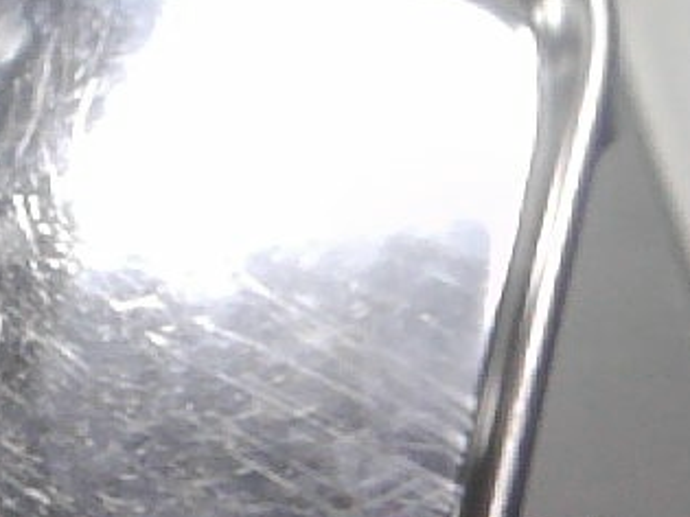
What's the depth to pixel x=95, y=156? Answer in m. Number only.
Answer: 0.153
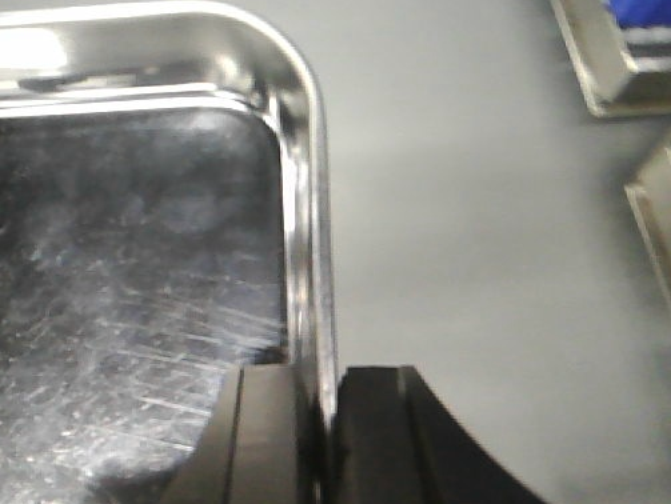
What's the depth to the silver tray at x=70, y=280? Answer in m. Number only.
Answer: 0.143
